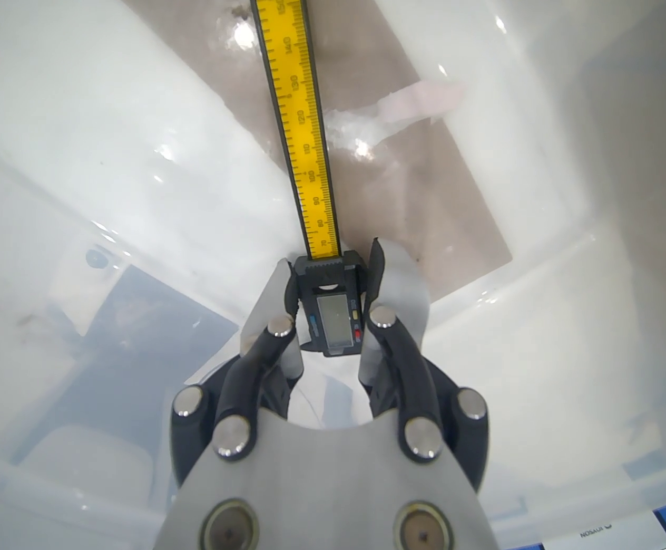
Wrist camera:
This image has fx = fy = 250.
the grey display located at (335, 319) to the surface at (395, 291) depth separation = 33 mm
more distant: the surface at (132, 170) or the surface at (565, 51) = the surface at (132, 170)
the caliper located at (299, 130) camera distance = 83 mm
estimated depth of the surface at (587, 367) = 192 mm
